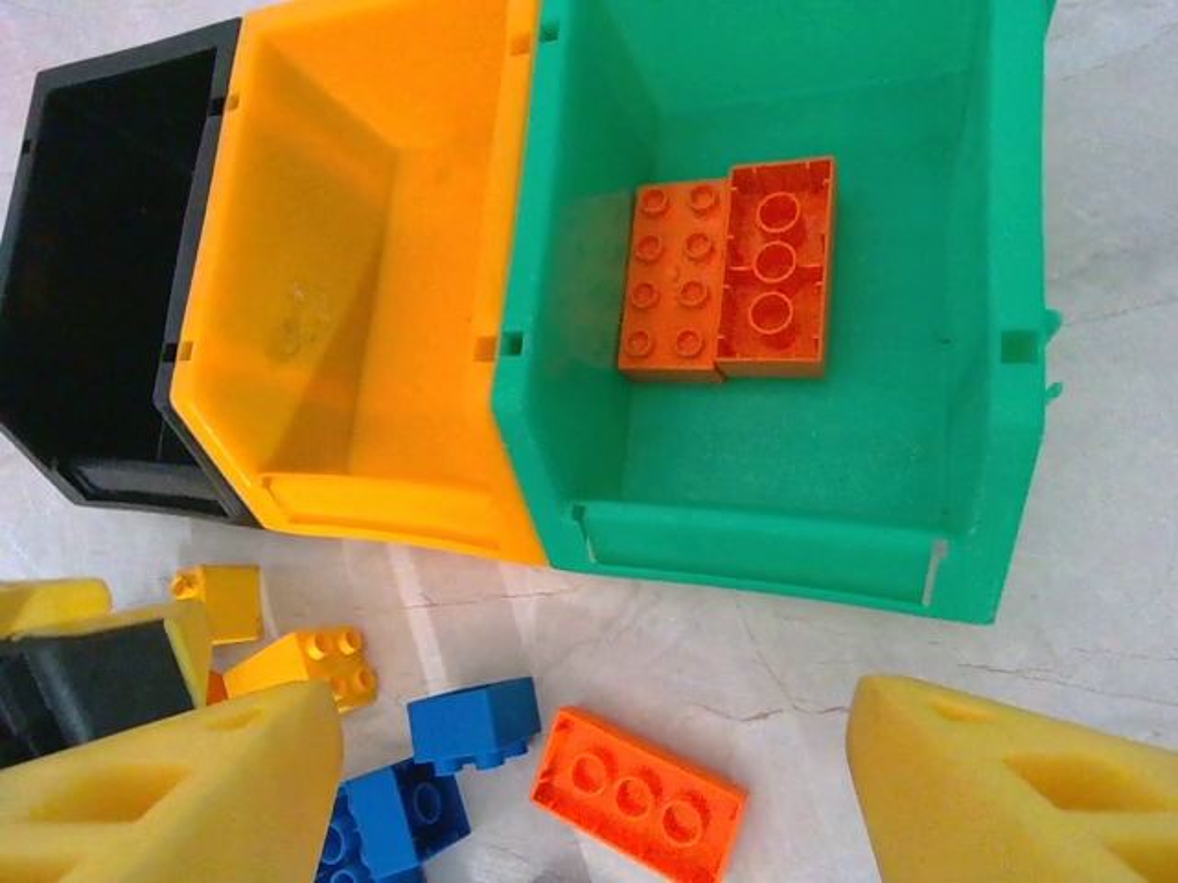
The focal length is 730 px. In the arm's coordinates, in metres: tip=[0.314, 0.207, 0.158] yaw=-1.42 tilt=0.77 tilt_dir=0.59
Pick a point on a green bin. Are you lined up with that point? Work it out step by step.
Green bin: at (755, 543)
Where the gripper would land if lowered vertically: (771, 649)
Error right in the picture ≈ 0.004 m
Error up in the picture ≈ 0.029 m
Picture right, in the arm's axes = (cos(yaw), sin(yaw)) = (cos(-1.42), sin(-1.42)) = (0.150, -0.989)
Picture up, in the arm's axes = (-sin(yaw), cos(yaw)) = (0.989, 0.150)
Move = error right × picture right + error up × picture up = 0.004 × (0.150, -0.989) + 0.029 × (0.989, 0.150) = (0.029, 0.000) m
Goal = tip + move = (0.314, 0.207) + (0.029, 0.000) = (0.343, 0.207) m
Distance to move = √(0.029² + 0.000²) = 0.029 m
Lined up (within 0.02 m)? 0.029 ≥ 0.02, so no
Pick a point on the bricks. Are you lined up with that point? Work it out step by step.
Bricks: at (637, 795)
Where the gripper would land if lowered vertically: (771, 649)
Error right in the picture ≈ -0.043 m
Error up in the picture ≈ -0.044 m
Picture right, in the arm's axes = (cos(yaw), sin(yaw)) = (cos(-1.42), sin(-1.42)) = (0.150, -0.989)
Picture up, in the arm's axes = (-sin(yaw), cos(yaw)) = (0.989, 0.150)
Move = error right × picture right + error up × picture up = -0.043 × (0.150, -0.989) + (-0.044) × (0.989, 0.150) = (-0.050, 0.036) m
Goal = tip + move = (0.314, 0.207) + (-0.050, 0.036) = (0.264, 0.243) m
Distance to move = √((-0.050)² + 0.036²) = 0.062 m
Lined up (within 0.02 m)? 0.062 ≥ 0.02, so no
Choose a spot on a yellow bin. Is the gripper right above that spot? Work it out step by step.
Yellow bin: at (332, 276)
Where the gripper would land if lowered vertically: (771, 649)
Error right in the picture ≈ -0.154 m
Error up in the picture ≈ 0.142 m
Picture right, in the arm's axes = (cos(yaw), sin(yaw)) = (cos(-1.42), sin(-1.42)) = (0.150, -0.989)
Picture up, in the arm's axes = (-sin(yaw), cos(yaw)) = (0.989, 0.150)
Move = error right × picture right + error up × picture up = -0.154 × (0.150, -0.989) + 0.142 × (0.989, 0.150) = (0.117, 0.174) m
Goal = tip + move = (0.314, 0.207) + (0.117, 0.174) = (0.431, 0.381) m
Distance to move = √(0.117² + 0.174²) = 0.210 m
Lined up (within 0.02 m)? 0.210 ≥ 0.02, so no
